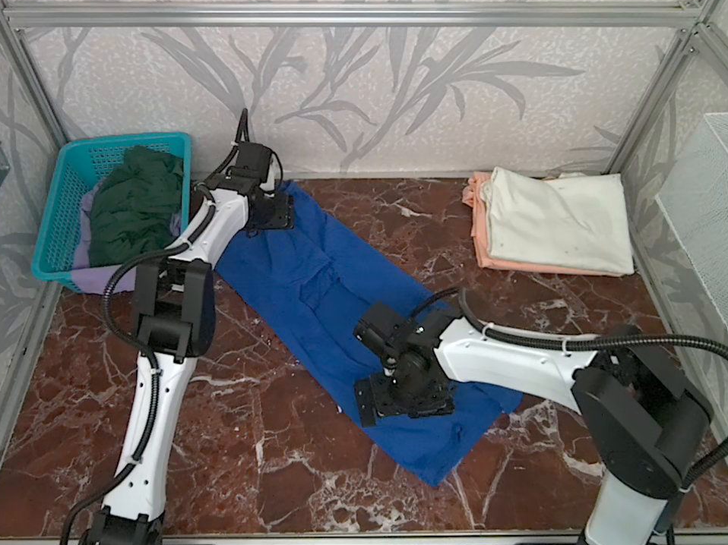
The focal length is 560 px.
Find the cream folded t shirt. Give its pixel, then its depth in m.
(573, 223), 1.099 m
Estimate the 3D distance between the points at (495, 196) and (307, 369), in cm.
51.5
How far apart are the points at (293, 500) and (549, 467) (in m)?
0.39
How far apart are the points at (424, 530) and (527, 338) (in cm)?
40.5
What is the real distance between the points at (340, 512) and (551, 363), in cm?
44.3
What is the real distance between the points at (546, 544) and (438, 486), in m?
0.16
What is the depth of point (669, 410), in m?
0.53
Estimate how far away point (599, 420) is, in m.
0.48
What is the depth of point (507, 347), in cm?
57.4
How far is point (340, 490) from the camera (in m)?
0.82
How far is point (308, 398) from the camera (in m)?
0.92
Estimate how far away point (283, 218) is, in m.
1.04
